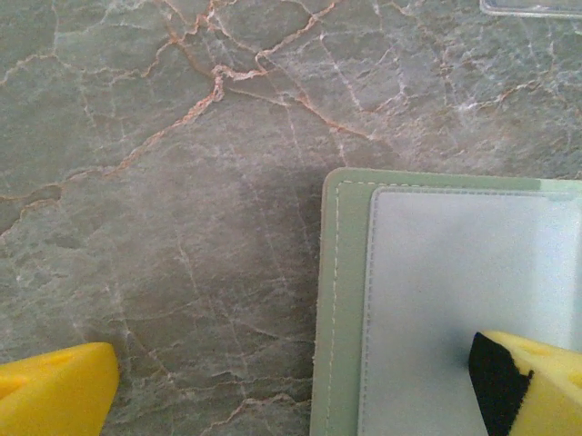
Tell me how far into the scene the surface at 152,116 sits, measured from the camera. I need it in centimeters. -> 9.8
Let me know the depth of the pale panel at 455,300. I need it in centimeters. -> 9.5
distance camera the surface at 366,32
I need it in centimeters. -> 9.6
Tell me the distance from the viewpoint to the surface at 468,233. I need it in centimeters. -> 9.2
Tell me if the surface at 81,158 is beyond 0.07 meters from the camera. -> yes
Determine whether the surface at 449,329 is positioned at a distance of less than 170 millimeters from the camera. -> yes
